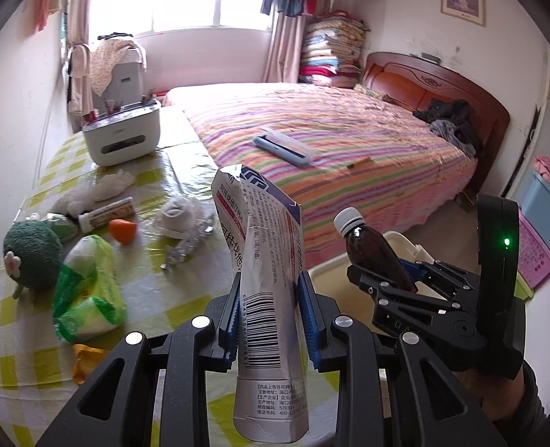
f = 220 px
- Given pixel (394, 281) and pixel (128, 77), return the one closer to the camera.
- Pixel (394, 281).
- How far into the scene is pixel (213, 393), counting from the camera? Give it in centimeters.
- Approx. 15.9 centimetres.
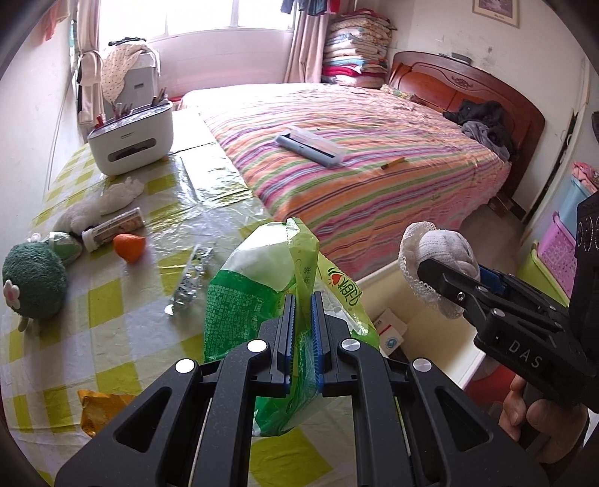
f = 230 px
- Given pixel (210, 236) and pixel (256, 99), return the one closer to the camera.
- Pixel (210, 236).
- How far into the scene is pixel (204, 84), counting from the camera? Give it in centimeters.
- Approx. 195.1 centimetres.
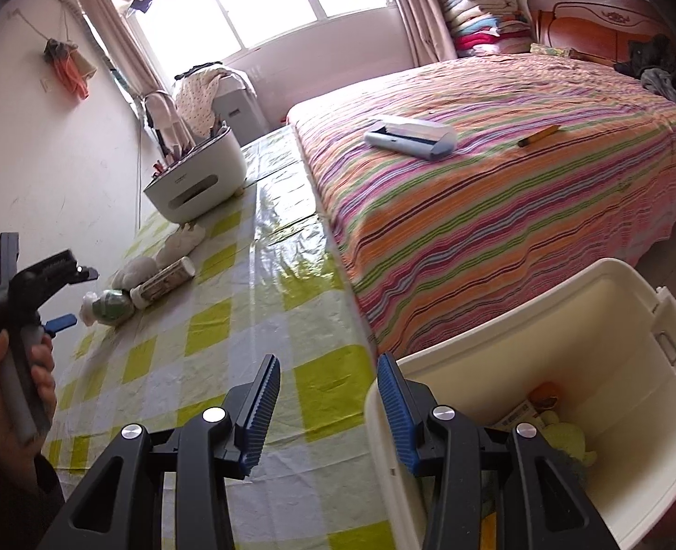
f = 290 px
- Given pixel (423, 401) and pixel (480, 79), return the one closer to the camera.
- Pixel (423, 401).
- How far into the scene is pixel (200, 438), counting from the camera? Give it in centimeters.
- Approx. 6.2 centimetres.
